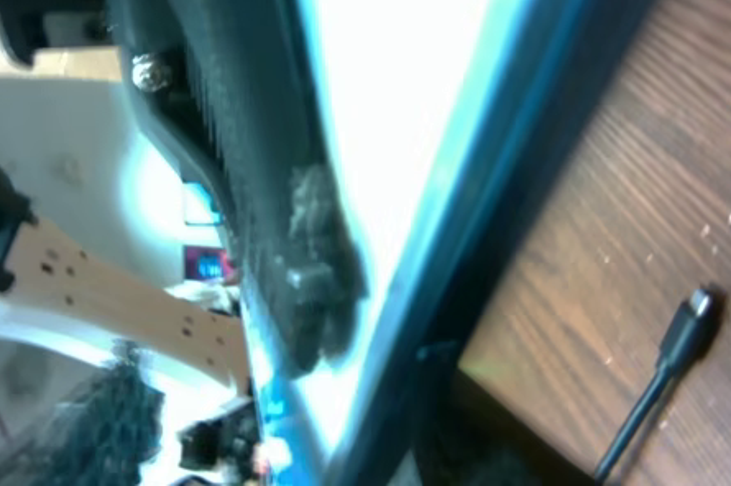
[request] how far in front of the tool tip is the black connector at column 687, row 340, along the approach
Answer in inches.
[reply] 2.6 inches.
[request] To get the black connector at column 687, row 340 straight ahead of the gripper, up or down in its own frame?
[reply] Down.
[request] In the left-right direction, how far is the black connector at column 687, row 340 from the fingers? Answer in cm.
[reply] 12.8 centimeters right.
